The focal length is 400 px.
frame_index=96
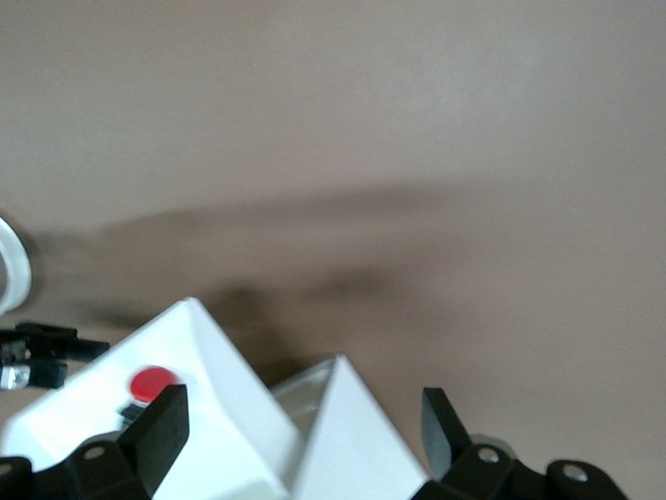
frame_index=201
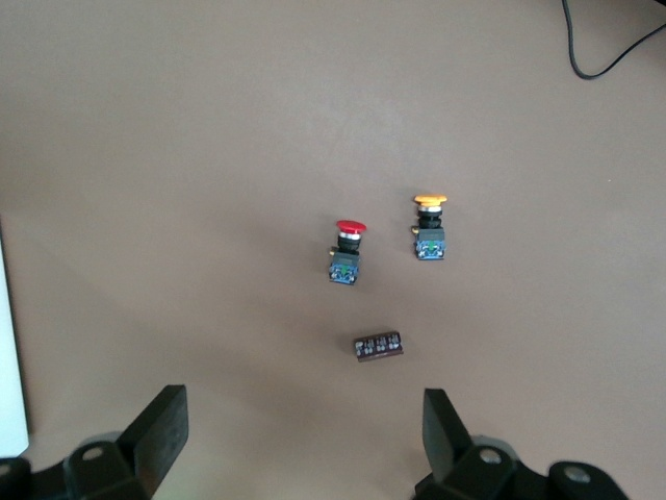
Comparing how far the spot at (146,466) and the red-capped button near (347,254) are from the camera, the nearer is the spot at (146,466).
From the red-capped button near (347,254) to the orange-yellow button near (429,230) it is 106 mm.
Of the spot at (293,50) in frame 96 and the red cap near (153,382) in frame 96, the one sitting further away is the spot at (293,50) in frame 96.
